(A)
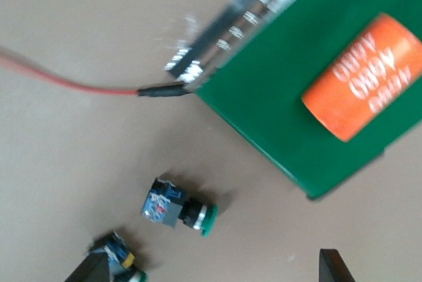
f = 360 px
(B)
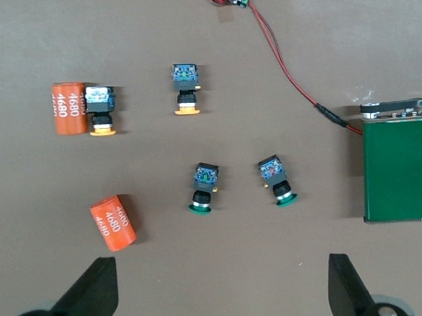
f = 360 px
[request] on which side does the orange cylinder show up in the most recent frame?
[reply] left
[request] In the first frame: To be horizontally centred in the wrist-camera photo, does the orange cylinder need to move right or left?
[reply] left
